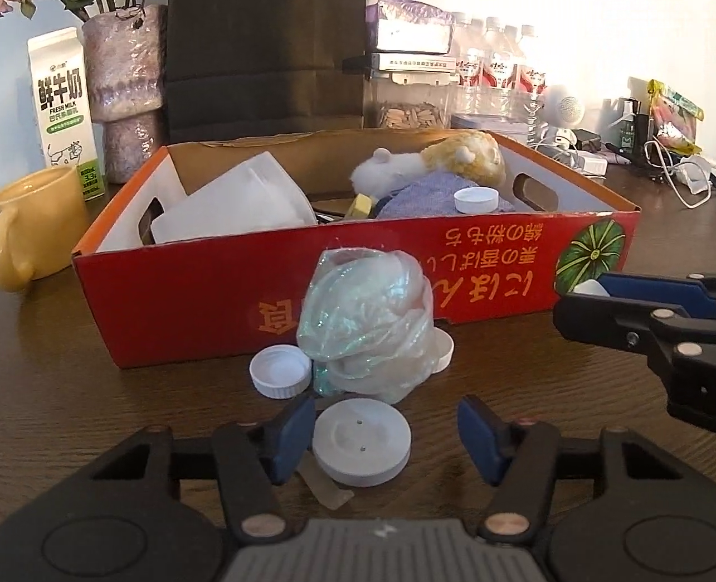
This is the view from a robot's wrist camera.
1. How much is the distance from the flat white disc lid near column 362, row 449 to the upturned white lid near column 279, row 370? Tell me briefly.
approx 58 mm
2. Camera-to-flat white disc lid near column 362, row 449 range? Tell me briefly.
156 mm, roughly.
3. Estimate how far from the lens the plush toy near column 434, row 164 is. Answer in a sentence.
The depth is 342 mm.
4. Depth check: which is nearer the camera, the crumpled iridescent plastic bag near column 368, row 326 or the spot at pixel column 103, row 43? Tell me briefly.
The crumpled iridescent plastic bag near column 368, row 326.
5. Depth ordering question: the upturned white lid near column 279, row 370 in front of the white cap near column 476, row 202 relative to the camera?
yes
6. I'm checking: the white plastic container near column 239, row 198 further than 100 mm from the camera?
yes
7. Estimate depth: the dark wooden counter near column 111, row 404. Tell me briefly.
Depth: 181 mm.
8. What's the camera depth reading for the spot at pixel column 425, row 306? Answer in a sentence.
The spot at pixel column 425, row 306 sits about 173 mm away.
